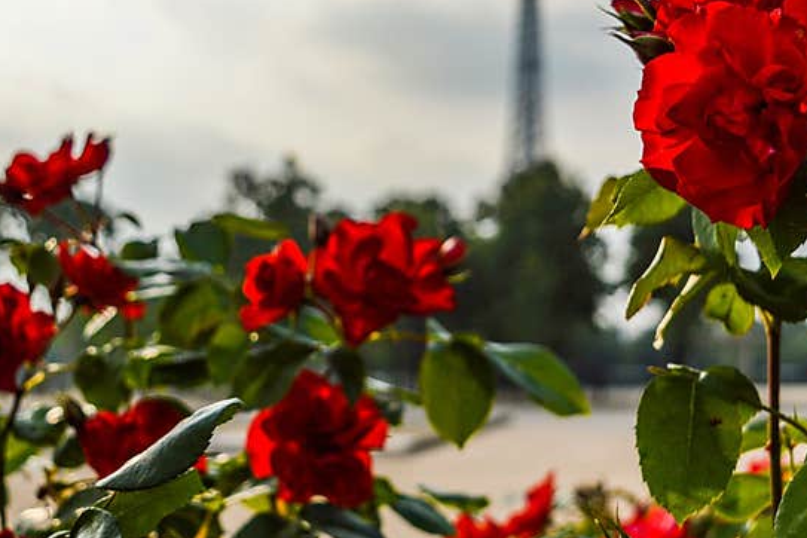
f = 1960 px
- Can you tell how far the red rose near 728,113 is from the camera?
A. 1.18 metres
B. 0.55 metres
C. 0.80 metres
- C. 0.80 metres
